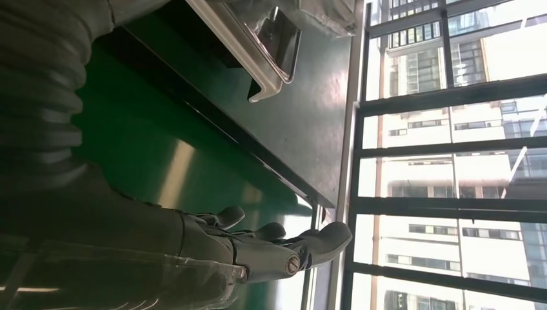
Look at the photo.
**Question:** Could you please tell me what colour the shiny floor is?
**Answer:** Dark green

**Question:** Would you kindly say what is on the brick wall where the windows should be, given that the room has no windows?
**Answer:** There are large windows, not a brick wall.

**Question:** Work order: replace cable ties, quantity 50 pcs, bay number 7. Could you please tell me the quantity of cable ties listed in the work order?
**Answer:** The work order lists 50 pcs of cable ties.

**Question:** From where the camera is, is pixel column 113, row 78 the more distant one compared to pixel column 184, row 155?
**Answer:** No.

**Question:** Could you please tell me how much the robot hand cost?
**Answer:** I'm afraid I can't tell the robot hand's price from a photo.

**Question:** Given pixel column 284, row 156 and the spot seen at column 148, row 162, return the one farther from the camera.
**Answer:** Pixel column 284, row 156.

